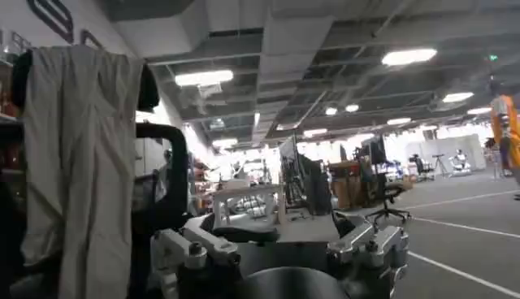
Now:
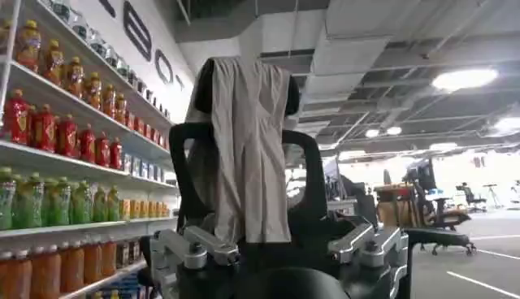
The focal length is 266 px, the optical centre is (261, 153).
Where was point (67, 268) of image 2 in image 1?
out of view
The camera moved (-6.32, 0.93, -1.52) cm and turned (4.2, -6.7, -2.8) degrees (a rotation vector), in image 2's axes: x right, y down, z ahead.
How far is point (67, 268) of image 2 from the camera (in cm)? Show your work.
Same point in image 1: out of view, so can't triangulate
Estimated depth ≈ 83.2 cm
